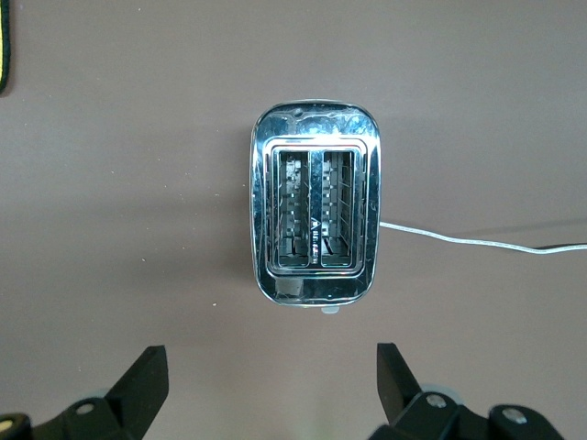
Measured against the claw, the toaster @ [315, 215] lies right.
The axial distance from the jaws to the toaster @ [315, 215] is 27cm.
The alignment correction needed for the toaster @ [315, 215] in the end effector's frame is 4cm right and 4cm up.
